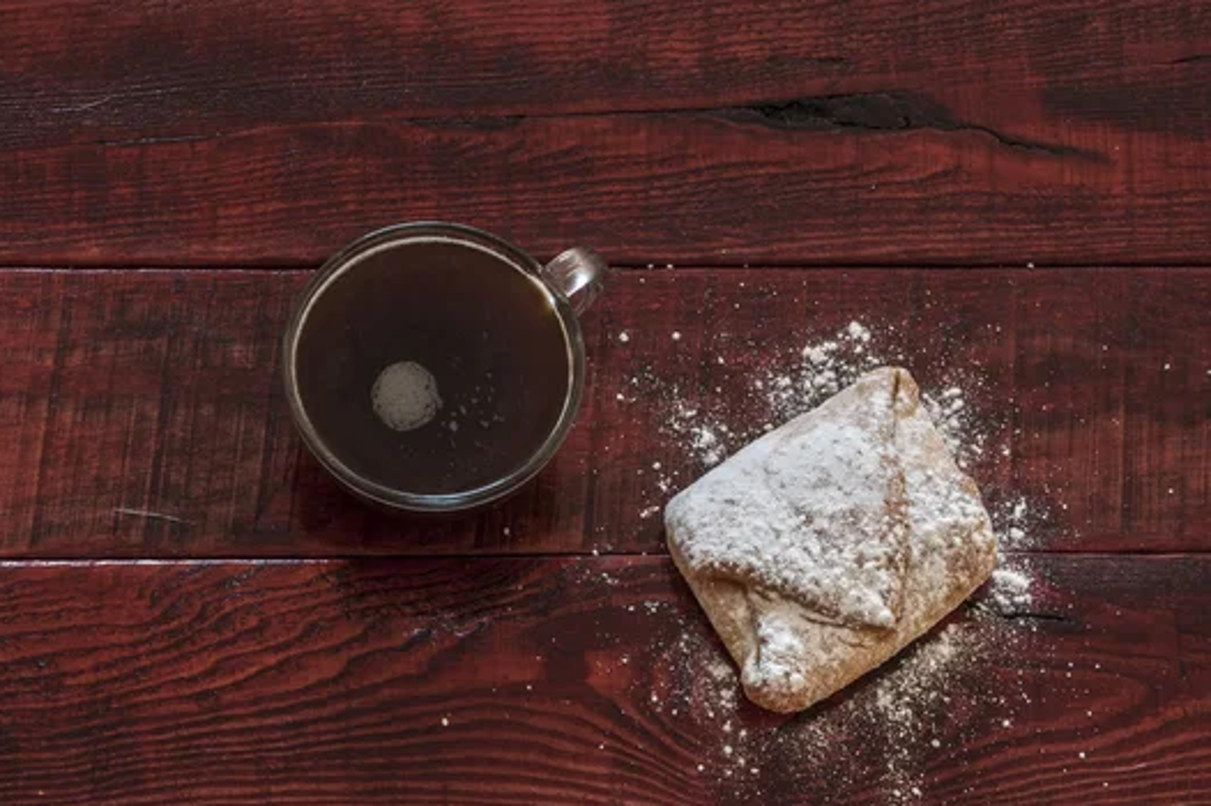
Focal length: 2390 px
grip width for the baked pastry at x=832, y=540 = 8.7 cm
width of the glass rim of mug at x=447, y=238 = 9.0 cm
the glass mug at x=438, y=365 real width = 8.6 cm
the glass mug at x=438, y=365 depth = 70.3 cm
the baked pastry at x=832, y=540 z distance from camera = 70.8 cm
